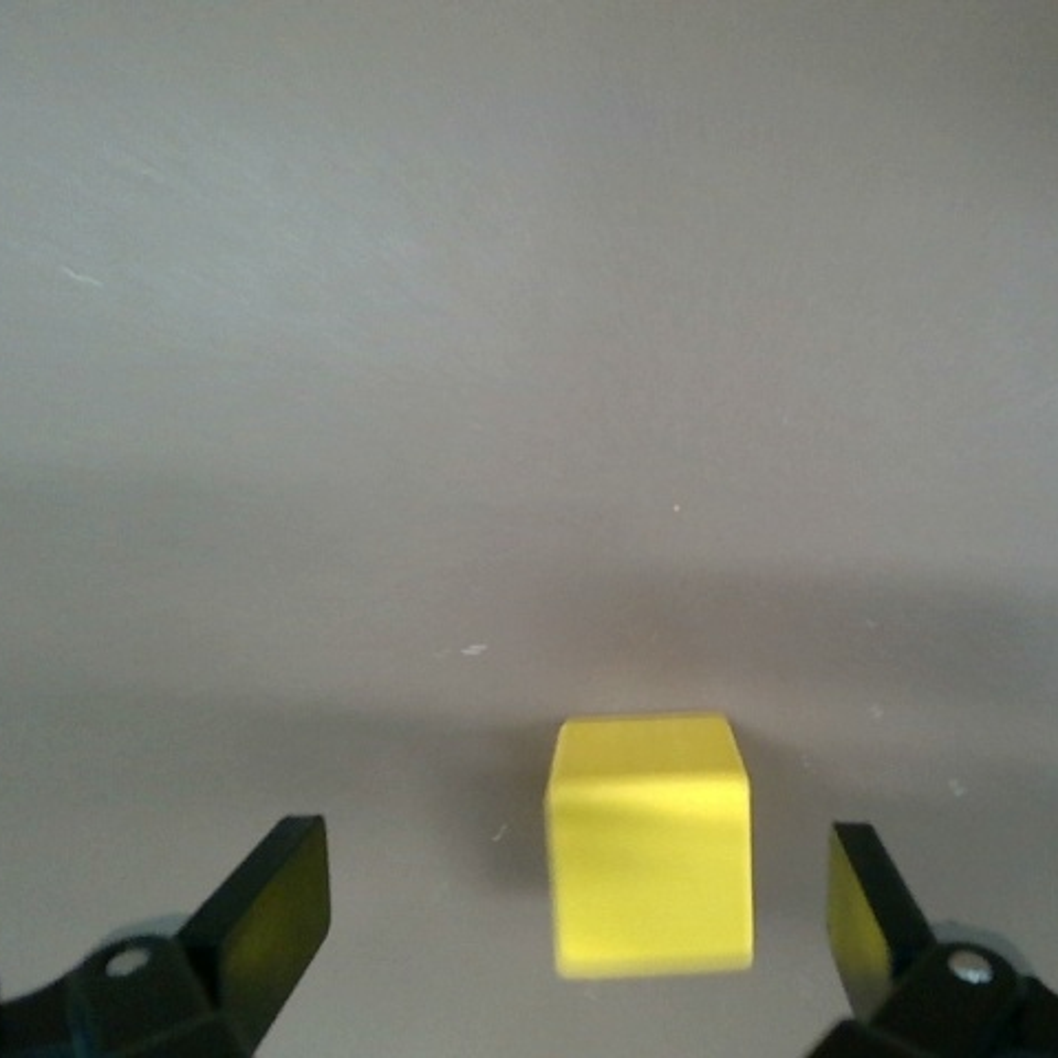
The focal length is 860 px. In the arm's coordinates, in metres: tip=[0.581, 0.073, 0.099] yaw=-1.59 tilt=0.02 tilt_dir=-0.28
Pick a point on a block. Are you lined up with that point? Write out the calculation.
Block: at (649, 792)
Spot straight below the gripper: (602, 698)
Gap right in the image: about 0.012 m
Gap up in the image: about -0.009 m
Image right, in the arm's axes = (cos(yaw), sin(yaw)) = (cos(-1.59), sin(-1.59)) = (-0.019, -1.000)
Image up, in the arm's axes = (-sin(yaw), cos(yaw)) = (1.000, -0.019)
Move = gap right * image right + gap up * image up = 0.012 * (-0.019, -1.000) + (-0.009) * (1.000, -0.019) = (-0.009, -0.012) m
New position = tip + move = (0.581, 0.073) + (-0.009, -0.012) = (0.572, 0.061) m
Distance to move = sqrt((-0.009)^2 + (-0.012)^2) = 0.015 m
Lined up (within 0.02 m)? 0.015 < 0.02, so yes
